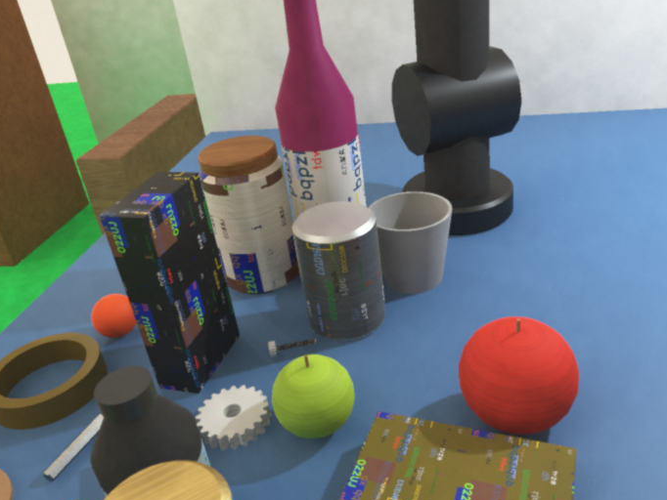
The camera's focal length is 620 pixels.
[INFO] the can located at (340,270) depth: 521 mm
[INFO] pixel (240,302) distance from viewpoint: 642 mm
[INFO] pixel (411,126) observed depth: 683 mm
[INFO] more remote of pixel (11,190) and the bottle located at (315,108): pixel (11,190)
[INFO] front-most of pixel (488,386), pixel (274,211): pixel (488,386)
